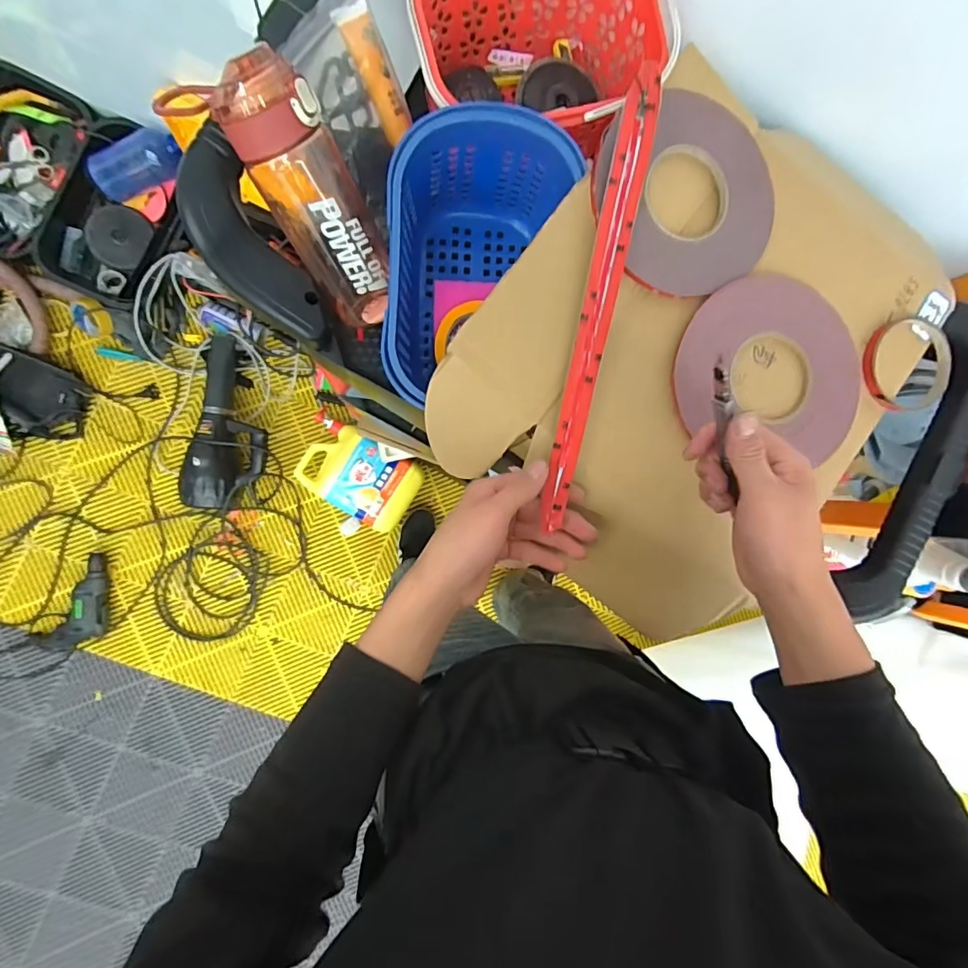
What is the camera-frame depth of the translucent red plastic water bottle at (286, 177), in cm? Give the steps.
Opposite edges: (178, 88), (384, 319)
Physical span parallel to the image plane ≈ 25.8 cm
Apparent span = √((384 − 178)² + (319 − 88)²) = 310 px
Focal length ≈ 500 px
Depth = focal length × physical span / apparent span = 500 × 25.8 / 310 = 41.6 cm
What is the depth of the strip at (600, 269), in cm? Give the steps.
Opposite edges: (651, 61), (549, 530)
Physical span parallel to the image plane ≈ 39.0 cm
Apparent span = √((651 − 549)² + (530 − 61)²) = 480 px
Depth = focal length × physical span / apparent span = 500 × 39.0 / 480 = 40.6 cm
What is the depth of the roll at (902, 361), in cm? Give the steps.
Opposite edges: (906, 317), (906, 409)
Physical span parallel to the image plane ≈ 8.9 cm
Apparent span = 409 − 317 = 92 px
Depth = focal length × physical span / apparent span = 500 × 8.9 / 92 = 48.4 cm
